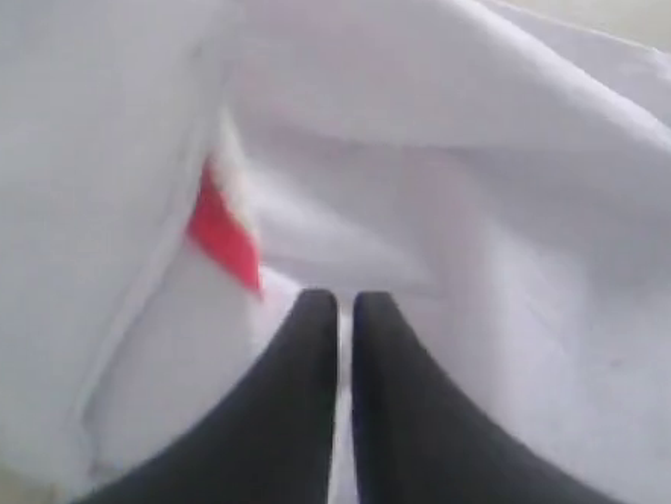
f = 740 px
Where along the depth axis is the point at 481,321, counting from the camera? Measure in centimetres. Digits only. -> 26.8
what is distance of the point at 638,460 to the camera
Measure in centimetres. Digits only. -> 27.5
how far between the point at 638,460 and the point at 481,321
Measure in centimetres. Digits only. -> 7.6
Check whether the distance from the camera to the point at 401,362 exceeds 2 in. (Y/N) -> Y
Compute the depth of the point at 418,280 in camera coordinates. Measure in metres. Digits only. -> 0.269
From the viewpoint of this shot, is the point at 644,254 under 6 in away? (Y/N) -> N
